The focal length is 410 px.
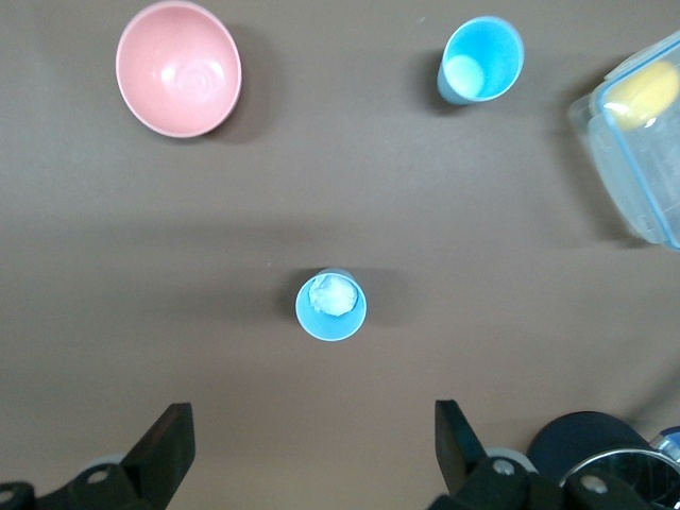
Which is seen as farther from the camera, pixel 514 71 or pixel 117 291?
pixel 117 291

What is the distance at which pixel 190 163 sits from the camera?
19.76 inches

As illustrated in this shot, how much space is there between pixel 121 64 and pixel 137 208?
16.7 centimetres

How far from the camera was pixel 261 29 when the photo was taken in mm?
472

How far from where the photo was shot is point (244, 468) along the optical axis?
577mm

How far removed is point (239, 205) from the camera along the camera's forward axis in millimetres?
510

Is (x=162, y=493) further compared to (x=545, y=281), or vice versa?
(x=545, y=281)

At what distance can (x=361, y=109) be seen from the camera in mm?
484

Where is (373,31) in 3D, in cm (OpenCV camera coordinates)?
(3.5, -25.8, 46.8)

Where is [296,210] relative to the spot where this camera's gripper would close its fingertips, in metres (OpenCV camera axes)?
(-0.046, -0.116, 0.345)

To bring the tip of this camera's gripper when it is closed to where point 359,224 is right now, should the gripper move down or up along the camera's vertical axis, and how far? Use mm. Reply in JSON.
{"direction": "up", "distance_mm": 99}

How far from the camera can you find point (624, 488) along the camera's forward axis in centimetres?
9.4

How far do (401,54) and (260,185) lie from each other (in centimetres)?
22.4

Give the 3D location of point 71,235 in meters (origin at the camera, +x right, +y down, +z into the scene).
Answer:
(-0.348, -0.027, 0.523)

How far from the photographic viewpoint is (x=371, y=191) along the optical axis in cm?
50.2

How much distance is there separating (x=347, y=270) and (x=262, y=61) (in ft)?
0.882

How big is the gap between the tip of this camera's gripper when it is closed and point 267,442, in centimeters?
46.1

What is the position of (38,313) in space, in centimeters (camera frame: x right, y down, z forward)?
(-40.7, 7.7, 54.5)

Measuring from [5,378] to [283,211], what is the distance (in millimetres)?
455

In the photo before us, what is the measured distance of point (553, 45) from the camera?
1.524ft

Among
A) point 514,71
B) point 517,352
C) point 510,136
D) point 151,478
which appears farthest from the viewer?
point 517,352

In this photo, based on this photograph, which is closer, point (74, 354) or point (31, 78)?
point (31, 78)

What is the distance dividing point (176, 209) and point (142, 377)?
23.7 cm

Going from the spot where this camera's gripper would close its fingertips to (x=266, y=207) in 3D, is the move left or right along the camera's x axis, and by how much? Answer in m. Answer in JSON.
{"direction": "left", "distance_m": 0.084}

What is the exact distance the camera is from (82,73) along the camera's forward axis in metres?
0.487

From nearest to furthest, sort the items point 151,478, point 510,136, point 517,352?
1. point 151,478
2. point 510,136
3. point 517,352

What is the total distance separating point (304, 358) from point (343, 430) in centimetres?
11.7
